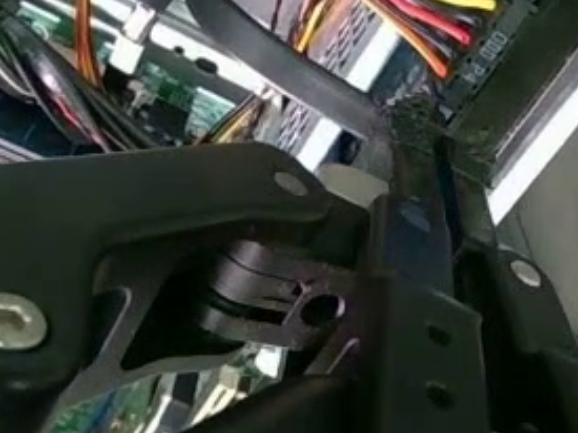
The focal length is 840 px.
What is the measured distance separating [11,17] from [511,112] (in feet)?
0.504

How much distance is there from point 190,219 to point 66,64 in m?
0.177

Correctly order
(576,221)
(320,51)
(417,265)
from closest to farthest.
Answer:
(417,265), (320,51), (576,221)

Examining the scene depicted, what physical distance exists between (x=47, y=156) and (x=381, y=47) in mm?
171

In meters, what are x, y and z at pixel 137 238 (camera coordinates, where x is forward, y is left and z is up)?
(0.089, 0.016, -0.002)

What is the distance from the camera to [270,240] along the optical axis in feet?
0.350

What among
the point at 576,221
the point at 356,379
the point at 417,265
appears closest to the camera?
the point at 356,379

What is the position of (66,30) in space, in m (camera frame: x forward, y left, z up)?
(0.314, 0.081, 0.068)

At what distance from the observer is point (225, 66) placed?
320mm

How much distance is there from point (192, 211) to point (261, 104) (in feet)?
0.551

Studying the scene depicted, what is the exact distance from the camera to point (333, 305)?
113 mm

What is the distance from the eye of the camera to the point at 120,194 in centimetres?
9.3

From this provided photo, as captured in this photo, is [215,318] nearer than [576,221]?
Yes

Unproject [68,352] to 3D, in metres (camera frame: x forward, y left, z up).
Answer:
(0.072, 0.018, -0.011)

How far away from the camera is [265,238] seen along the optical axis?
0.106m

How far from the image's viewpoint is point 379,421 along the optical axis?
0.248ft

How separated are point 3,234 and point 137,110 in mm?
244

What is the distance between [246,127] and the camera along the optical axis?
0.265 meters

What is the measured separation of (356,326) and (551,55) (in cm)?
8.7

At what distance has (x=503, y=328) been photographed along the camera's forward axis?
0.108 meters

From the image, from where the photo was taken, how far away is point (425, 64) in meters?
0.161

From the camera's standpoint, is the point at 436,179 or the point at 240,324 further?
the point at 436,179

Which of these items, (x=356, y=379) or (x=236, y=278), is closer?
(x=356, y=379)
